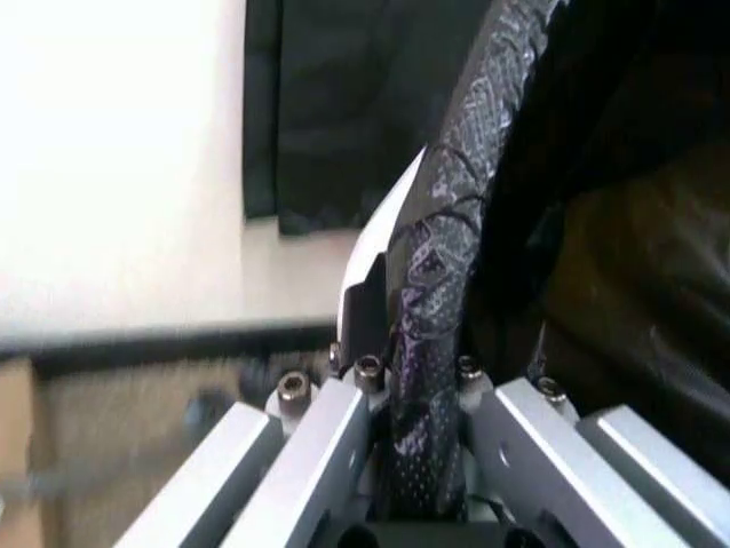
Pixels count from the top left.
sensor-to-surface at x=106, y=90 distance ... 29 centimetres.
the garbage bag at x=451, y=229 or the surface at x=190, y=87 in front ... The garbage bag at x=451, y=229.
the surface at x=558, y=474 compared to the surface at x=182, y=326, nearer ... The surface at x=558, y=474.
viewer distance to the surface at x=191, y=374 ... 47 centimetres.
distance from camera to the surface at x=444, y=233 ... 8 centimetres.
distance camera to the surface at x=71, y=430 ... 40 centimetres.
